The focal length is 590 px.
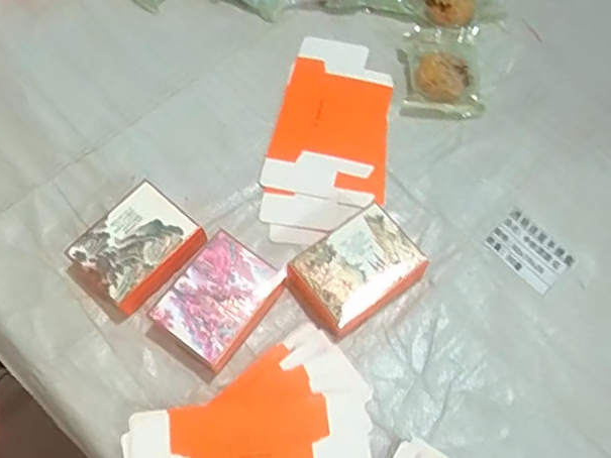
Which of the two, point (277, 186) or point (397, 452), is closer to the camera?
point (397, 452)

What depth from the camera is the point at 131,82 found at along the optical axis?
0.834 meters

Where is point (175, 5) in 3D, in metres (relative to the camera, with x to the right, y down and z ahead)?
(-0.200, -0.343, 0.895)

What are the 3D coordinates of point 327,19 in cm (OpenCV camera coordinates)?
(3.3, -31.4, 87.9)

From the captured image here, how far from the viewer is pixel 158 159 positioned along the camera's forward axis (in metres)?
0.796

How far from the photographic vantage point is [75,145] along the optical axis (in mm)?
798

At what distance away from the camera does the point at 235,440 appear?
626 mm

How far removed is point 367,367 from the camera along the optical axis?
2.220ft

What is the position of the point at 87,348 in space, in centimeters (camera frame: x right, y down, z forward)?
(-25.3, 13.9, 67.6)

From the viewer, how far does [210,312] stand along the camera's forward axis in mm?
650

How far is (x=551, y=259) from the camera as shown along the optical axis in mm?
727

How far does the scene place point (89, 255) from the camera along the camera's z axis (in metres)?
0.680

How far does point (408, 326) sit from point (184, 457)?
0.952ft

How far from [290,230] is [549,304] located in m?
0.326

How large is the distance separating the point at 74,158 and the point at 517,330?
0.610 m

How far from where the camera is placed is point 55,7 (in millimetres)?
885

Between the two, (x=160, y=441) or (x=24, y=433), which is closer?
(x=160, y=441)

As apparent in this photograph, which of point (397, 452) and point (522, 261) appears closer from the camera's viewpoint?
point (397, 452)

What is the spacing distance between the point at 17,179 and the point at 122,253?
0.715 feet

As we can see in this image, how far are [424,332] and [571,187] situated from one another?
0.278m

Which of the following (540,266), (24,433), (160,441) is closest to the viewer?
(160,441)

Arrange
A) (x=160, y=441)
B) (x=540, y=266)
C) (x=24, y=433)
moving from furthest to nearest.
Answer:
(x=24, y=433)
(x=540, y=266)
(x=160, y=441)

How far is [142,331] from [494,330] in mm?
417
